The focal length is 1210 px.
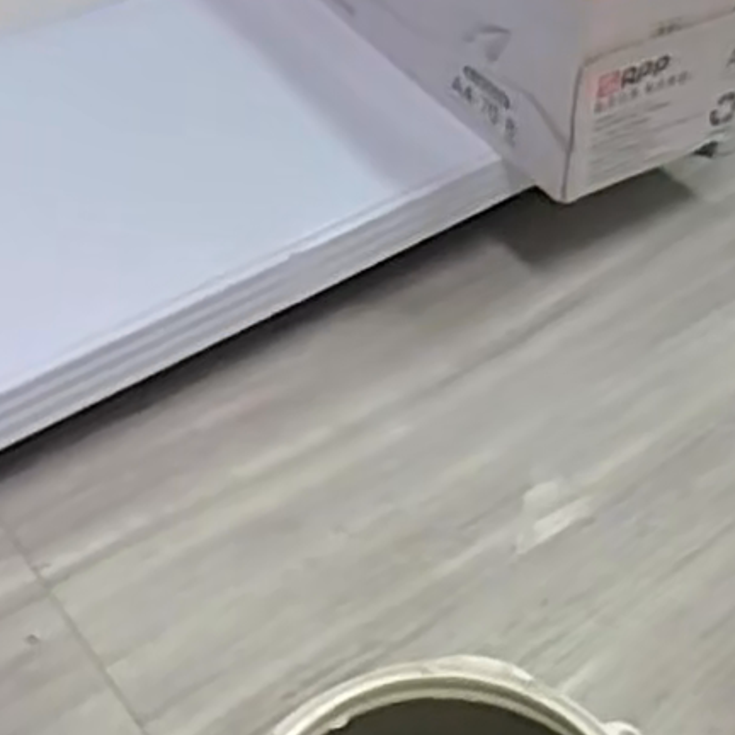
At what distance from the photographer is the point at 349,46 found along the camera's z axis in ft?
3.733

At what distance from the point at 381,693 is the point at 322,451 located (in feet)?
1.175

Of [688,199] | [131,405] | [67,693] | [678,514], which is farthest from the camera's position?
[688,199]

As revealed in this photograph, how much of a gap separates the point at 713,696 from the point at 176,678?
0.342 meters

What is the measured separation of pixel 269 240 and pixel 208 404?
0.408 m

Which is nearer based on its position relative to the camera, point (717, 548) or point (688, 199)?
point (717, 548)

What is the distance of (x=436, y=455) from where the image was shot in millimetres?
924

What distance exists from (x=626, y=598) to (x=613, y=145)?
1.079 ft

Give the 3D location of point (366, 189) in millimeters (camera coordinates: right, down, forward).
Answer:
(0, -176, 1195)

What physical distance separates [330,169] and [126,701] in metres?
0.610

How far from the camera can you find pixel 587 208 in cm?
112.8

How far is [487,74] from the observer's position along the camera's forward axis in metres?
0.939

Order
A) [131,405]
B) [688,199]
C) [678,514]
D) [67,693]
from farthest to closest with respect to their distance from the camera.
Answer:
1. [688,199]
2. [131,405]
3. [678,514]
4. [67,693]

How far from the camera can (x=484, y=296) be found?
3.451ft

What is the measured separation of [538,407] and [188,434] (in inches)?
10.68

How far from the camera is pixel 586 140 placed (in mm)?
868

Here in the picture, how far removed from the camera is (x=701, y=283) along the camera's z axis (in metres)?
1.058

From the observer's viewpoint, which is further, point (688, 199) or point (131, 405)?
point (688, 199)

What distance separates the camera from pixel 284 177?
1266 millimetres

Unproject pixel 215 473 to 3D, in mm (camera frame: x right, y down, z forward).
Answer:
(-111, 77, 912)

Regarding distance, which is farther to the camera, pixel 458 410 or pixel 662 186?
pixel 662 186

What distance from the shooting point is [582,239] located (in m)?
1.108

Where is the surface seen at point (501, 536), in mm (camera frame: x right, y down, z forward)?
(96, 120, 872)
